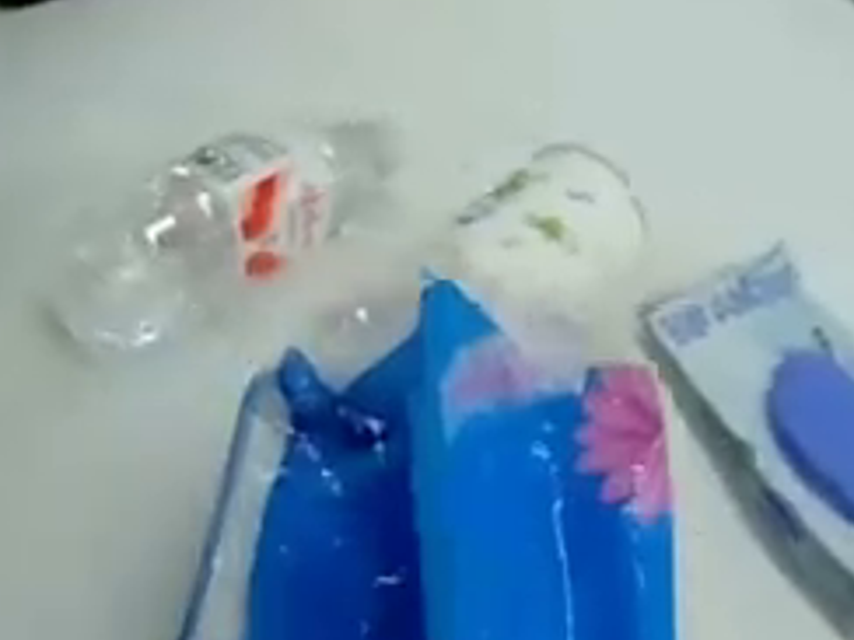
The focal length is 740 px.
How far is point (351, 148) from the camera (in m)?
0.31
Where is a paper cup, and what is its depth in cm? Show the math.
Pixel: (547, 243)
Opposite edges: (504, 184), (596, 303)
Size in pixels = √((596 - 504)² + (303 - 184)²) = 150 px
Real size ≈ 5.9 cm
Depth = focal length · real size / size in pixels = 740 · 5.9 / 150 = 29.1 cm
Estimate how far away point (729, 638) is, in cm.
24.3
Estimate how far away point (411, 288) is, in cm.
32.1
